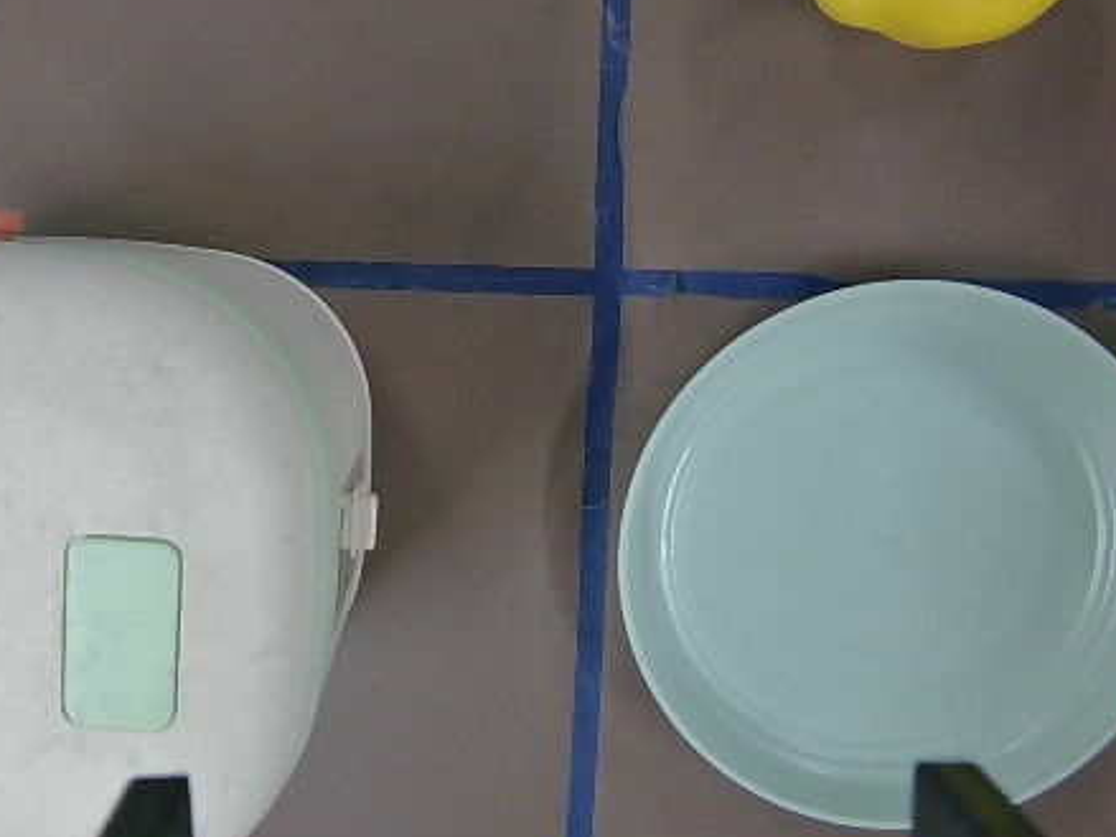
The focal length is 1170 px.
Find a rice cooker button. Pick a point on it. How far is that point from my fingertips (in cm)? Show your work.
Where the fingertips would meet: pixel (547, 800), depth ≈ 16.0 cm
Rice cooker button: pixel (123, 634), depth ≈ 26.7 cm
Ahead = object depth − fingertip depth = 26.7 − 16.0 = 10.7 cm
Right of the fingertips ≈ -8.9 cm
Down from the fingertips ≈ 0.3 cm
Straight-line distance = √(ahead² + right² + down²) = √(10.7² + (-8.9)² + 0.3²) = 13.9 cm
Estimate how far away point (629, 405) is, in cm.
44.0
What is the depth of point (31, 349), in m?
0.263
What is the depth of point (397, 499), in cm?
45.0
